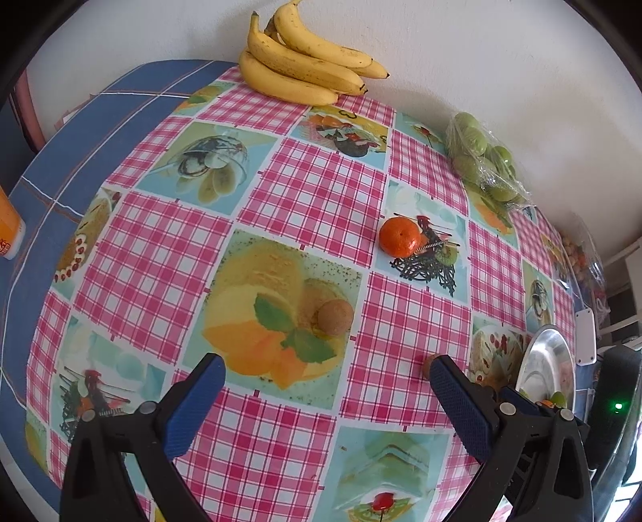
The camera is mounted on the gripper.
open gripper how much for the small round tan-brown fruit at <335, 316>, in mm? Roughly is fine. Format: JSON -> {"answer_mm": 25}
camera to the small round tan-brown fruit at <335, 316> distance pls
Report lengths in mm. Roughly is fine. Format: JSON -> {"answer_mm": 169}
